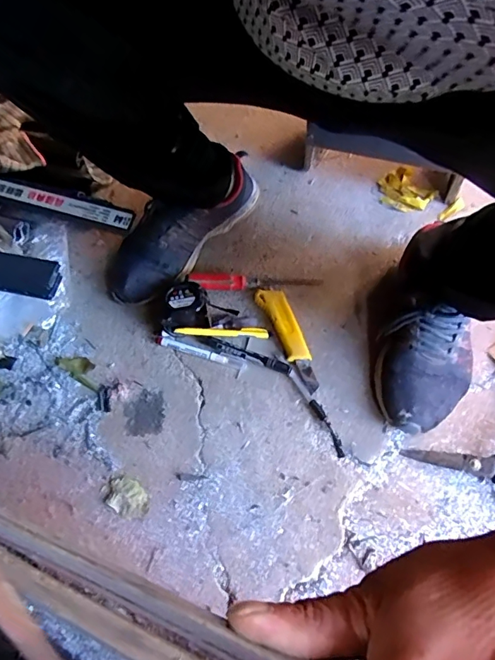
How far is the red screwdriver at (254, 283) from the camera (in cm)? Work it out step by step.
Edges: (187, 279), (318, 285)
Real span parallel to the image plane ≈ 19.4 cm
Span in the image = √((318 - 187)² + (285 - 279)²) = 131 px
Focal length ≈ 470 px
Depth = focal length · real span / span in the image = 470 · 19.4 / 131 = 69.6 cm
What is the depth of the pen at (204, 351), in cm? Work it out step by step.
Edges: (157, 336), (244, 363)
Real span parallel to the image plane ≈ 12.9 cm
Span in the image = √((244 - 157)² + (363 - 336)²) = 91 px
Depth = focal length · real span / span in the image = 470 · 12.9 / 91 = 66.6 cm
